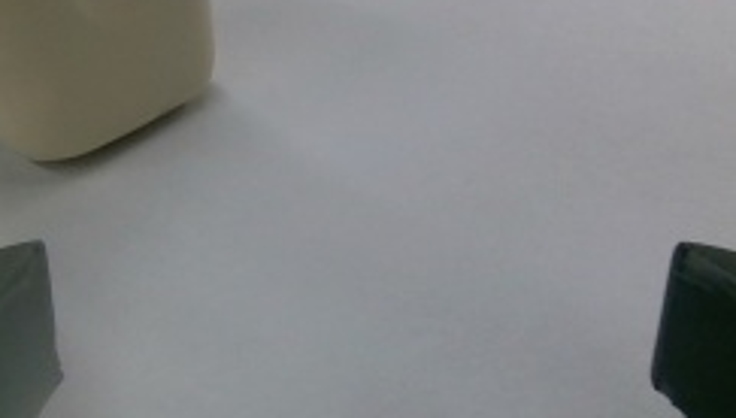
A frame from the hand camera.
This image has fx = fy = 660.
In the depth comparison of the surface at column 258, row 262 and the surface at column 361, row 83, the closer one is the surface at column 258, row 262.
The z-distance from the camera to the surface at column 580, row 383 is 15.6 centimetres.
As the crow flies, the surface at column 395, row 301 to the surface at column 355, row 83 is 10.6 centimetres.
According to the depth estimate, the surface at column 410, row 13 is 29.3 centimetres from the camera.
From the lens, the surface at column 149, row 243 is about 18.3 centimetres away.
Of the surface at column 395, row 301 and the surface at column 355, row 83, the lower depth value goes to the surface at column 395, row 301.
